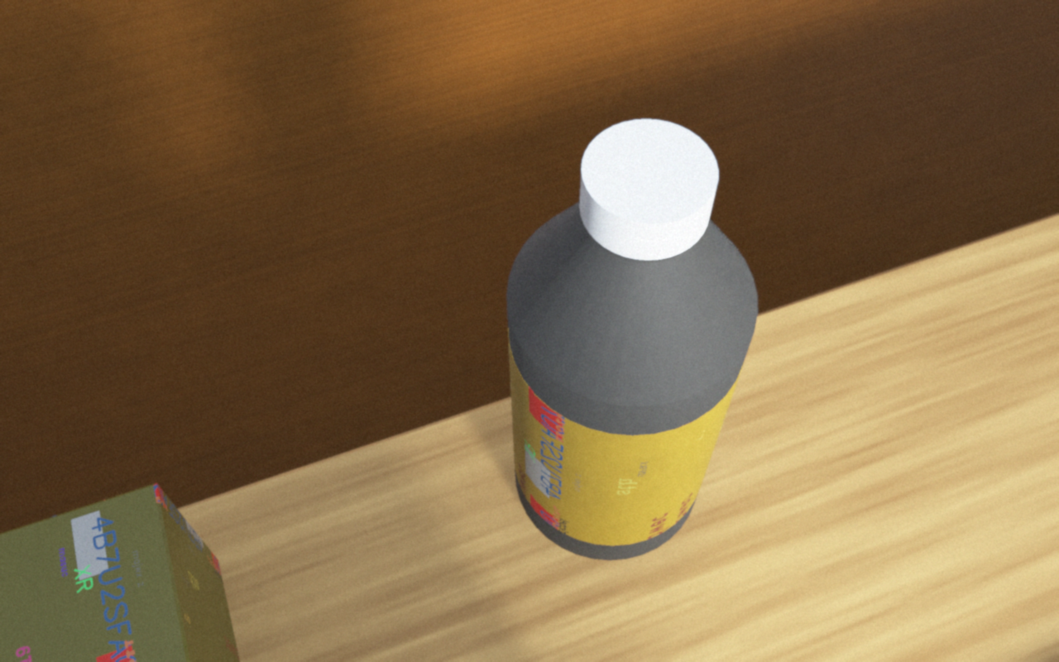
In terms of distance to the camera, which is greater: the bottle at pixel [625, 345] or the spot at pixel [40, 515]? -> spot at pixel [40, 515]
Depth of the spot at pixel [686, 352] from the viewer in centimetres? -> 24
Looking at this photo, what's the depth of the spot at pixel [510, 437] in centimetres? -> 37
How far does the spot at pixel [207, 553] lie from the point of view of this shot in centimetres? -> 33
